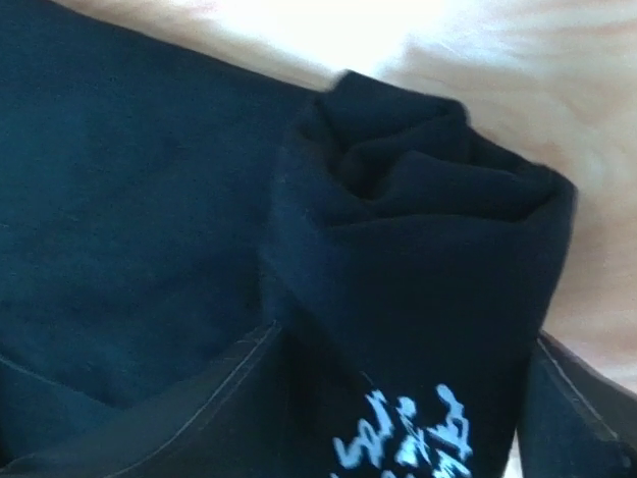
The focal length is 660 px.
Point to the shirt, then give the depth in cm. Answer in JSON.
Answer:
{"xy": [429, 231], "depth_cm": 11.7}

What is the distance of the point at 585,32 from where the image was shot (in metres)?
0.12

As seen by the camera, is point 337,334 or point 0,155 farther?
point 0,155

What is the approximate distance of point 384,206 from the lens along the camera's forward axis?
0.12 metres

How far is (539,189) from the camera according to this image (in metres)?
0.12

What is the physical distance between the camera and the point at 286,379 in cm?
14.0

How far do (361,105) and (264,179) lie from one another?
32 mm

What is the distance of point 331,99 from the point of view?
5.50 inches

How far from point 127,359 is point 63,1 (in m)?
0.10

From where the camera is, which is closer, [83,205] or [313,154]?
[313,154]

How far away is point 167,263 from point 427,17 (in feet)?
0.29

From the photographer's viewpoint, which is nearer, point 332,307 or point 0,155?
point 332,307

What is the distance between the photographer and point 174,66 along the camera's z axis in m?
0.16

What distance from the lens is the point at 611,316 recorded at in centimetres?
14.2

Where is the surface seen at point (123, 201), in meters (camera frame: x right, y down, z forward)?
(-0.049, -0.009, 0.174)

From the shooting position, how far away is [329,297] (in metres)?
0.12

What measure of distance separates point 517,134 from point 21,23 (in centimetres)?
12.3

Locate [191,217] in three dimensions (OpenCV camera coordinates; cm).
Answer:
(-3.1, -0.5, 16.8)
